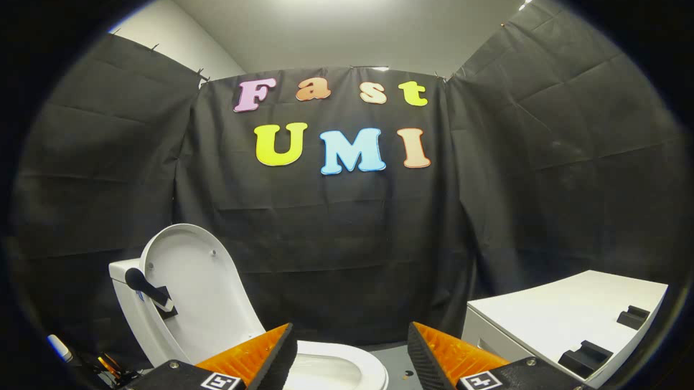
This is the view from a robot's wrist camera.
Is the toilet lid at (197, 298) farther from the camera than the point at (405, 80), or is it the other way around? the point at (405, 80)
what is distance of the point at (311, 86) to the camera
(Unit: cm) 150.1 cm
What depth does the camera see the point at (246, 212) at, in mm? 1184 mm
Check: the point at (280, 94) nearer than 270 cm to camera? yes
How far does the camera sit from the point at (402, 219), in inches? 47.8 in
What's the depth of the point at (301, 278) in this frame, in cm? 110.8 cm
